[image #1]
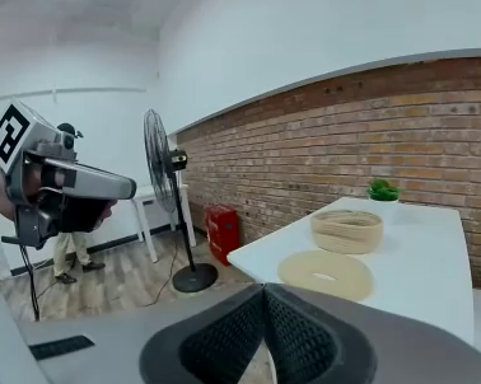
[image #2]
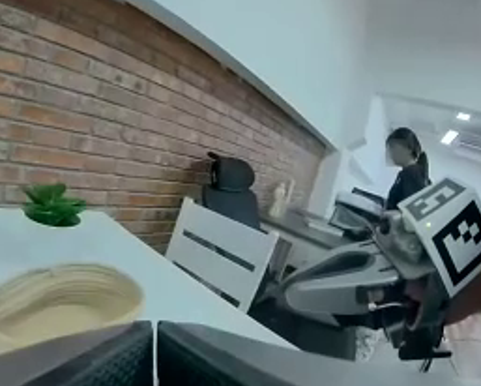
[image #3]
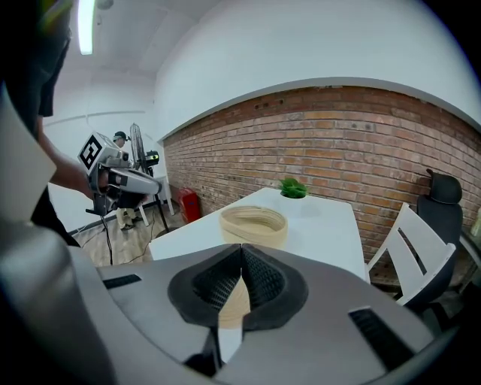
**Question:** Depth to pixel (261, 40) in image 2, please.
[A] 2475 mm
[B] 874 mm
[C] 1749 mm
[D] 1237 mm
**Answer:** D

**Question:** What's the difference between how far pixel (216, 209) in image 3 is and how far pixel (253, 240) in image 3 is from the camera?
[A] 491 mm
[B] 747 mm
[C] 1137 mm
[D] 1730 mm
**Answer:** C

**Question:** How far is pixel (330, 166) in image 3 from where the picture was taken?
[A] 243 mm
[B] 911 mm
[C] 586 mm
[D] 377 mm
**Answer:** C

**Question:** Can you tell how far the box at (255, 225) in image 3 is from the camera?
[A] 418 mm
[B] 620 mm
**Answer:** A

